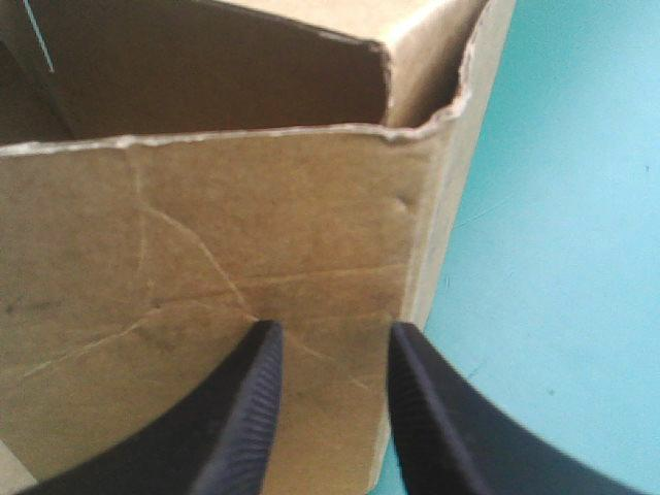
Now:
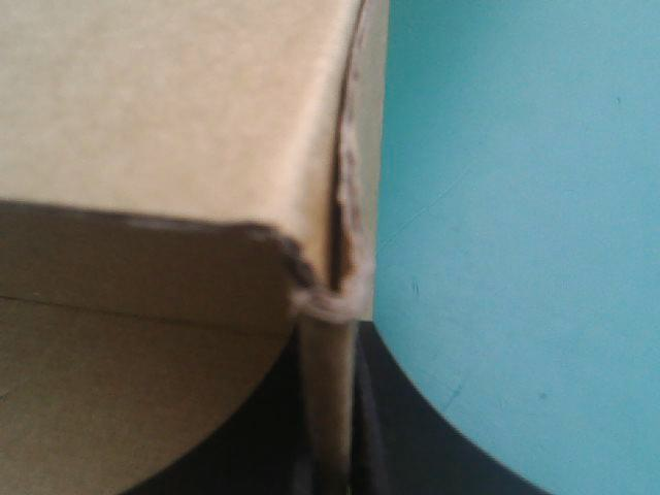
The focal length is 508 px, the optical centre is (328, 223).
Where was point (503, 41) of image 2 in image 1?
[553, 107]
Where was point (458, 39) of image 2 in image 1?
[514, 99]
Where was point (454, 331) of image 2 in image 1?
[477, 323]
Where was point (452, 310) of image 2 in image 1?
[477, 306]
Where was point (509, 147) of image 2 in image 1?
[547, 188]
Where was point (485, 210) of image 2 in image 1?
[518, 233]
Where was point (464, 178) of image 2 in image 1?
[504, 205]
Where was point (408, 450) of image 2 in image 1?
on the gripper
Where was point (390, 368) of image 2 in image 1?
on the gripper
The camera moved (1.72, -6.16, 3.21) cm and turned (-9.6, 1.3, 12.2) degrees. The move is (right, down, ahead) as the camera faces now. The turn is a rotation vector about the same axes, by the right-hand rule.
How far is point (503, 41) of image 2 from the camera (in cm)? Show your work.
Match in image 1: (553, 107)
Lens distortion: small
Corrected for the turn = (553, 107) rotated by (9.6, -1.3, -12.2) degrees = (513, -32)
Disparity in y = -32 − 41 = -73 px
Pixels from centre = -32 − 223 = -255 px
Depth = (focal length × move down − pixels from centre × move ahead) ÷ disparity = (508 × (-6.16) − (-255) × 3.21) ÷ (-73) = (-3129.28 − (-818.55)) ÷ (-73) = -2310.73 ÷ (-73) = 31.7 cm
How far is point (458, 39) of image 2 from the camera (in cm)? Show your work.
Match in image 1: (514, 99)
Lens distortion: small
Corrected for the turn = (514, 99) rotated by (9.6, -1.3, -12.2) degrees = (471, -32)
Disparity in y = -32 − 39 = -71 px
Pixels from centre = -32 − 223 = -255 px
Depth = (focal length × move down − pixels from centre × move ahead) ÷ disparity = (508 × (-6.16) − (-255) × 3.21) ÷ (-71) = (-3129.28 − (-818.55)) ÷ (-71) = -2310.73 ÷ (-71) = 32.5 cm
